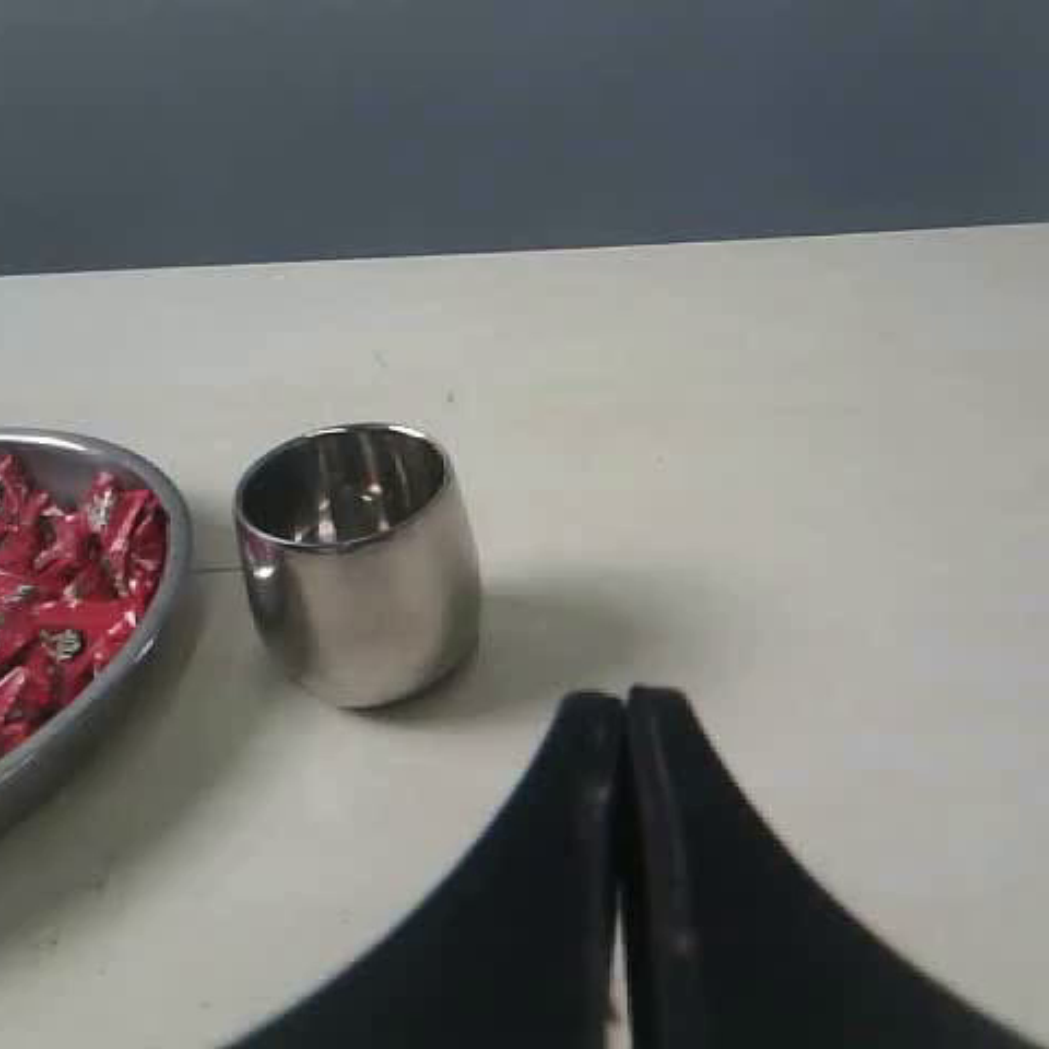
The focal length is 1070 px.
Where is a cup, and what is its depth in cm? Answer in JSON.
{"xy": [361, 569], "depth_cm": 31.6}
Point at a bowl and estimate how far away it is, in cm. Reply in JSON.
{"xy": [66, 755], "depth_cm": 31.9}
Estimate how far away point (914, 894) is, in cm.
30.0
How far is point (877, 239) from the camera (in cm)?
65.9
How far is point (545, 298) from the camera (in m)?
0.614
